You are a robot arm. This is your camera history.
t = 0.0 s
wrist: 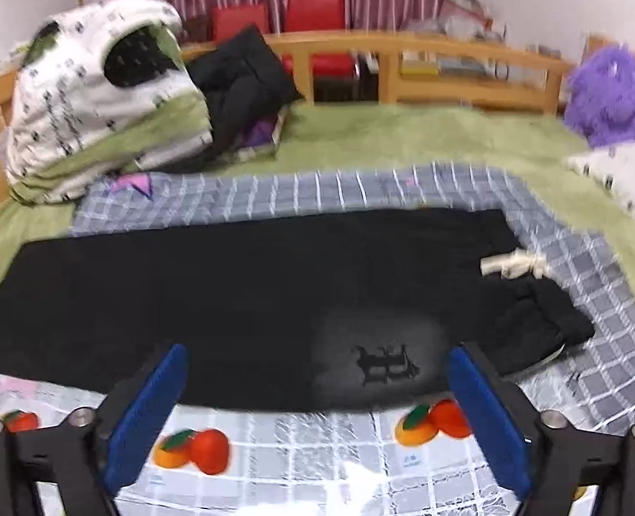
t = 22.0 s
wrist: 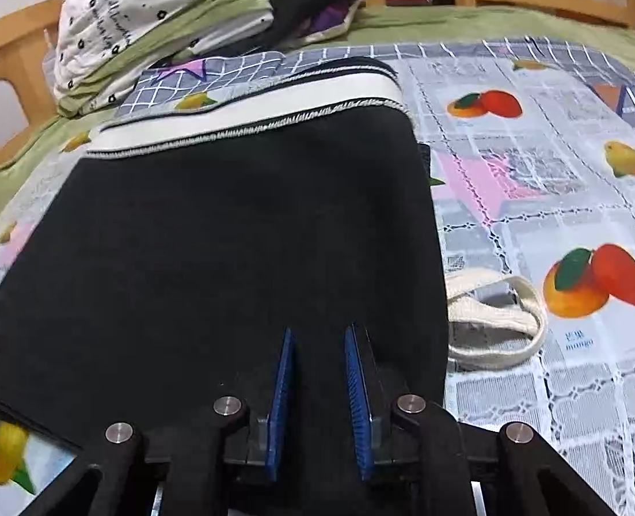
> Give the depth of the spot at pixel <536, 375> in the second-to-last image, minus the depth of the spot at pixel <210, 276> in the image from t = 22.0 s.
17.1 centimeters
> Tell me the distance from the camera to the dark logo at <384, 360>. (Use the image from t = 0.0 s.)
36.2 centimeters
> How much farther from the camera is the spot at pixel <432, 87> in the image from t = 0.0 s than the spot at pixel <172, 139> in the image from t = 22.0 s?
77.6 centimeters
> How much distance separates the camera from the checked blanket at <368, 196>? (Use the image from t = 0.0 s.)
64.4 centimeters
